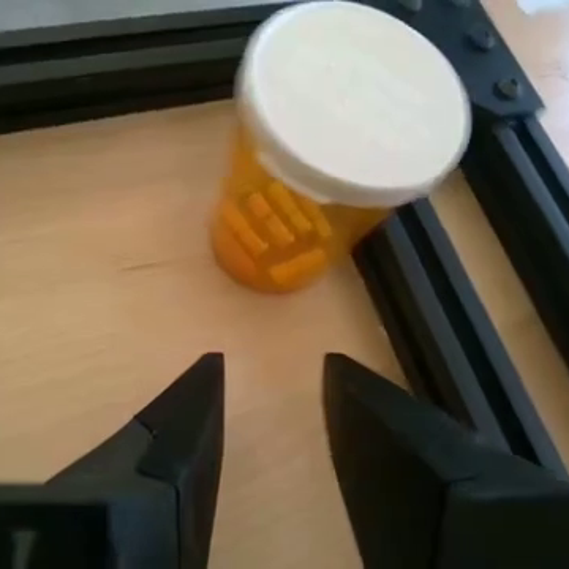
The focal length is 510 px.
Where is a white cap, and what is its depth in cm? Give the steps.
Pixel: (353, 97)
Edges: (246, 54), (458, 160)
Size in the image = √((458 - 246)² + (160 - 54)²) = 237 px
Real size ≈ 4.4 cm
Depth = focal length × real size / size in the image = 510 × 4.4 / 237 = 9.5 cm
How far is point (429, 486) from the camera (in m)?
0.065
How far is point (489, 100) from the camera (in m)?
0.164
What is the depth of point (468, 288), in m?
0.141
